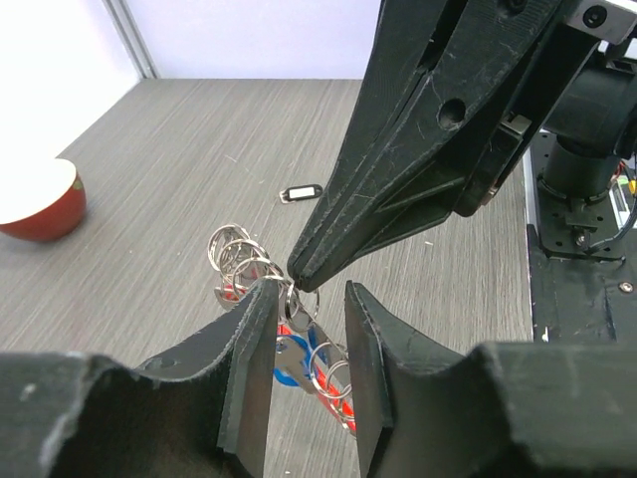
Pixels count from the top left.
Question: between the surface at x=420, y=111 and the surface at x=282, y=399 which is further from camera
1) the surface at x=282, y=399
2) the surface at x=420, y=111
Answer: 1)

Question: The surface at x=194, y=77 is how far from the camera?
1) 1737 mm
2) 373 mm
3) 805 mm
Answer: 3)

Question: Estimate how far from the lens the surface at x=293, y=443 is.
1) 298 mm
2) 614 mm
3) 145 mm
4) 70 mm
Answer: 1)

Question: how far away is the surface at x=306, y=87 from the camera in this shot
1) 1345 mm
2) 338 mm
3) 674 mm
4) 2684 mm
Answer: 3)

Question: I need to know which of the surface at x=184, y=53 and the surface at x=316, y=455 is farther from the camera.
1) the surface at x=316, y=455
2) the surface at x=184, y=53
Answer: 2)

